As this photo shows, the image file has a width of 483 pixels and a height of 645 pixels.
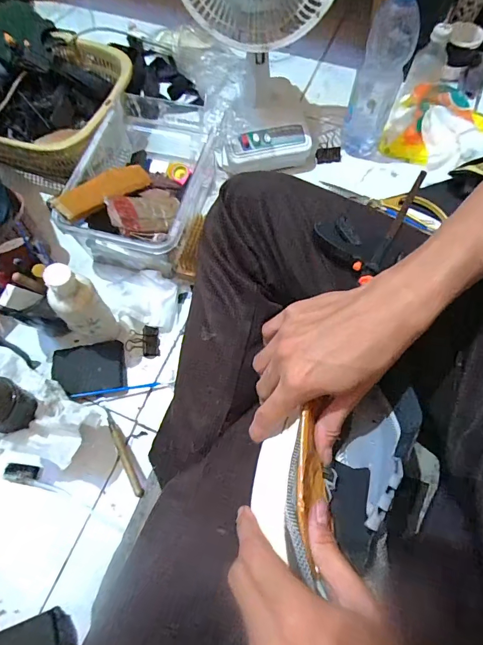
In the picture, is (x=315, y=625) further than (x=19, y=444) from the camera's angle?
No

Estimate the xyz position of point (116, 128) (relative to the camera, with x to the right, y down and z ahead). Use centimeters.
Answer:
(-20.0, -30.8, 60.0)

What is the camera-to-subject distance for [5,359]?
413mm

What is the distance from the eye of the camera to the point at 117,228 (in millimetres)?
480

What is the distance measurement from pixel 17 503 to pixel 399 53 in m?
0.752

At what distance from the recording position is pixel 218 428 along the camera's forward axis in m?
0.377

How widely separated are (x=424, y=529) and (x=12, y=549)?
44.4 centimetres

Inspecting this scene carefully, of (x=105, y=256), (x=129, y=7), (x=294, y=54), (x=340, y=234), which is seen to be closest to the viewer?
(x=340, y=234)

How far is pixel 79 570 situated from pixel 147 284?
1.186 ft

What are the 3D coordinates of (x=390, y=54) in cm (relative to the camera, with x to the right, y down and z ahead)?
(20.0, -36.0, 50.7)

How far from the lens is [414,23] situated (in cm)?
47.1

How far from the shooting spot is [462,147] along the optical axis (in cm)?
61.3

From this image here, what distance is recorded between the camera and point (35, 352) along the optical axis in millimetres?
525

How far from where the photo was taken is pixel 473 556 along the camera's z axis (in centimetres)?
30.5

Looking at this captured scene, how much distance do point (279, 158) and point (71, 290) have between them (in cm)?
39.3

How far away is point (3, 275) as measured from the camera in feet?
1.368

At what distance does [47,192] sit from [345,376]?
59.6 centimetres

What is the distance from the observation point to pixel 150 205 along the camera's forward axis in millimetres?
524

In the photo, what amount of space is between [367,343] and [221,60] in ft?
1.481

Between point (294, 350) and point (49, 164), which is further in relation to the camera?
point (49, 164)

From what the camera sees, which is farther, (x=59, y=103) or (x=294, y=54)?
(x=294, y=54)

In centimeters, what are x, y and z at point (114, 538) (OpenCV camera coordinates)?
(-14.6, 24.8, 43.2)

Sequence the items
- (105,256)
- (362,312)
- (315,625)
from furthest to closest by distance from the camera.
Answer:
1. (105,256)
2. (362,312)
3. (315,625)
